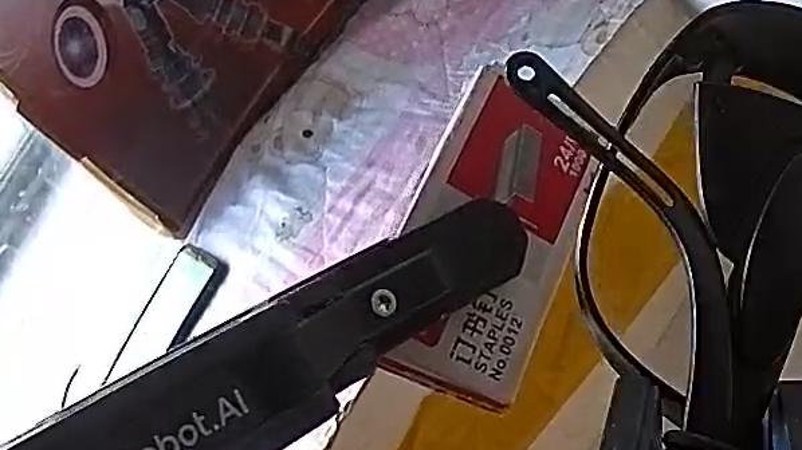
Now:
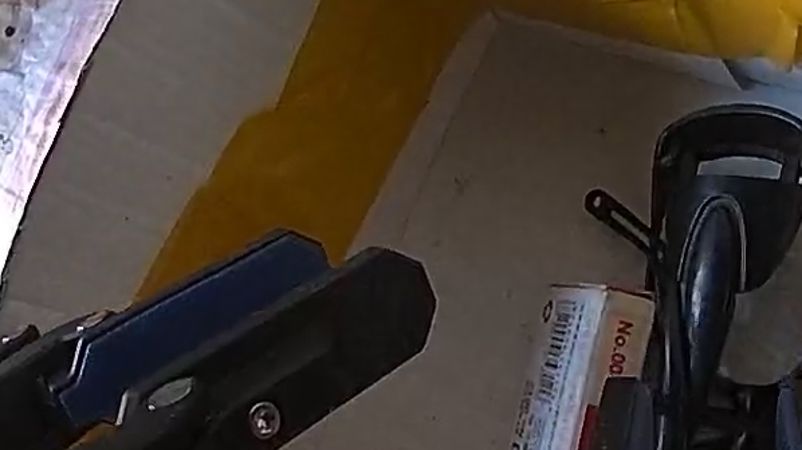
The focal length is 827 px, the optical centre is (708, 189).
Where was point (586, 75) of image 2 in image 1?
out of view
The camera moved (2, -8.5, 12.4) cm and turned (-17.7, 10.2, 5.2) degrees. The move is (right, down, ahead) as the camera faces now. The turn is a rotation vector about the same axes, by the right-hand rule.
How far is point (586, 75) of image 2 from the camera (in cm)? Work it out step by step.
Match in image 1: out of view, so can't triangulate
Estimated depth ≈ 24.0 cm
